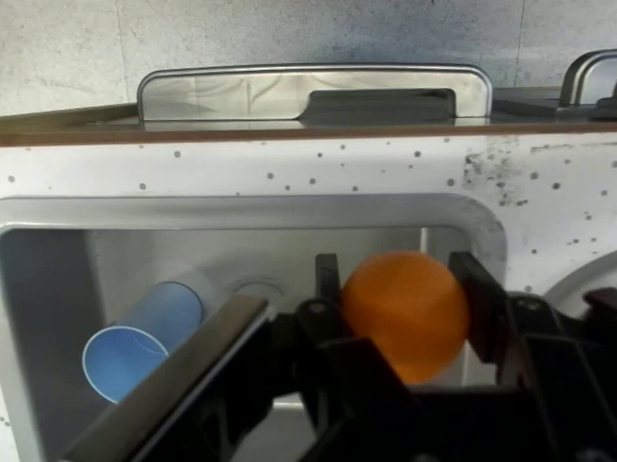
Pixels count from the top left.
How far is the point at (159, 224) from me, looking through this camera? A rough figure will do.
Roughly 21 centimeters.

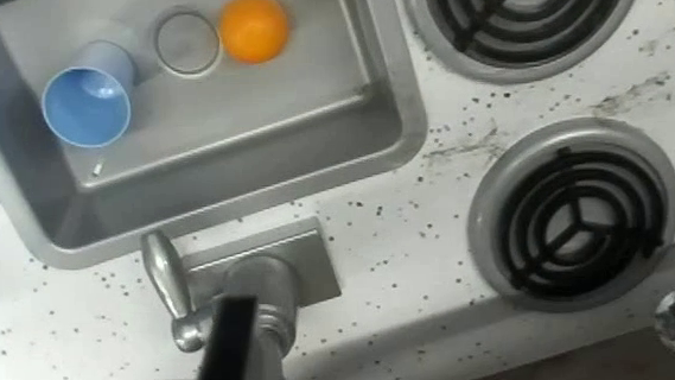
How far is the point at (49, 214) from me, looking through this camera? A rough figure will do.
Roughly 53 centimeters.

